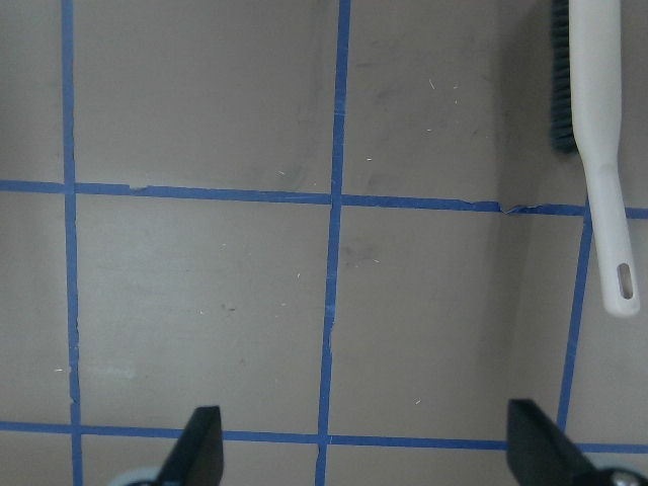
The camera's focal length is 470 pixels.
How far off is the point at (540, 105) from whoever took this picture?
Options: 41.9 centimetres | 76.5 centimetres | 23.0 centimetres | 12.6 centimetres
41.9 centimetres

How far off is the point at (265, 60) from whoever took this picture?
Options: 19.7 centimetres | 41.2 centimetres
41.2 centimetres

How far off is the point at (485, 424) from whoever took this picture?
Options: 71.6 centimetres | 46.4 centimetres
46.4 centimetres

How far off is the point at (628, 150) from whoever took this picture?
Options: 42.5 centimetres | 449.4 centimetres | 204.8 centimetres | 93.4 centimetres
42.5 centimetres

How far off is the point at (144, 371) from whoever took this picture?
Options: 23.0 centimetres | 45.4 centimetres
45.4 centimetres

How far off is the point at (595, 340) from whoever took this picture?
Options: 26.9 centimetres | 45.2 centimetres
45.2 centimetres

